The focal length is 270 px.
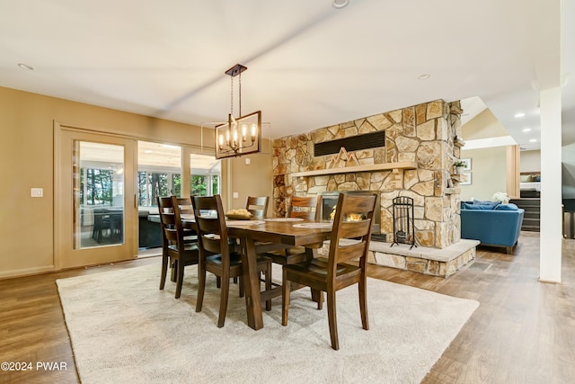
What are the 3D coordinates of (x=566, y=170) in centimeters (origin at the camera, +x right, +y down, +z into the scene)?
(872, -67, 847)

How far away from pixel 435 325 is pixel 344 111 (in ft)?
10.9

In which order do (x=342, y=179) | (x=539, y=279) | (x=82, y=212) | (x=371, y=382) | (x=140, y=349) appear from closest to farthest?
(x=371, y=382)
(x=140, y=349)
(x=539, y=279)
(x=82, y=212)
(x=342, y=179)

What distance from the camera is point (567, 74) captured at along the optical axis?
11.6 feet

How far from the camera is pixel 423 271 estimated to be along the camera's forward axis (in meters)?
3.49

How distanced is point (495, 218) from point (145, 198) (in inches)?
241

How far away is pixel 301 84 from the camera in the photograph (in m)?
3.35

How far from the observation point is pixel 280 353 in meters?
1.67

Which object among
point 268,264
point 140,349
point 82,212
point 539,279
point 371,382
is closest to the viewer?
point 371,382

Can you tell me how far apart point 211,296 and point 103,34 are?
2.51 metres

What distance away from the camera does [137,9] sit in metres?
1.98

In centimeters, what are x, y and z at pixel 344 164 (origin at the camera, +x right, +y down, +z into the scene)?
(106, -52, 502)

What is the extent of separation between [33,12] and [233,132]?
1.73 m

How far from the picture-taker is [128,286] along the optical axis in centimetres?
295

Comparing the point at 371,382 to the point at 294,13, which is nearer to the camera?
the point at 371,382

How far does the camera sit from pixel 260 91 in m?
3.56

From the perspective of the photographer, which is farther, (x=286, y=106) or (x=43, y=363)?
(x=286, y=106)

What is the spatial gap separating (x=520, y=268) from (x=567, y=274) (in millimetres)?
443

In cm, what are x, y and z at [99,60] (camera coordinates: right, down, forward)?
(-188, -131, 271)

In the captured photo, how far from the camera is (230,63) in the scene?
278cm

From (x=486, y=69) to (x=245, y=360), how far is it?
3.57 m

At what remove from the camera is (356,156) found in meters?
4.88
